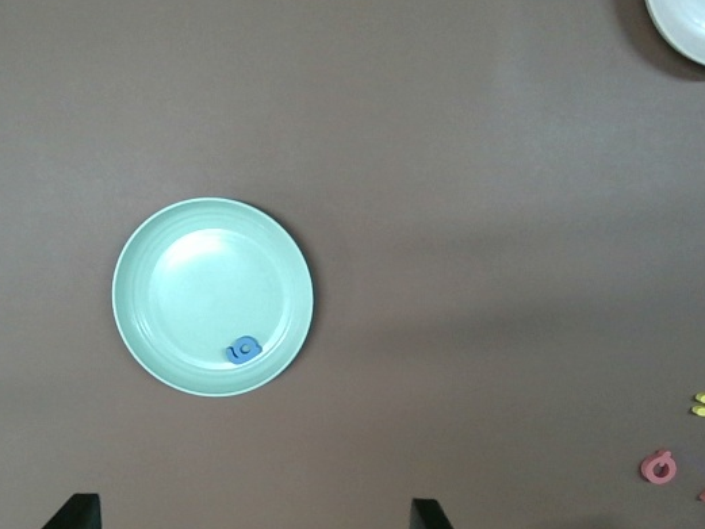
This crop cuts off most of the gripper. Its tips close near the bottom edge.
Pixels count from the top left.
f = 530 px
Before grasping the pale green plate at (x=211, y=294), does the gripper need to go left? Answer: Yep
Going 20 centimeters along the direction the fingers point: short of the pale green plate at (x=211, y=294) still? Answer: Yep
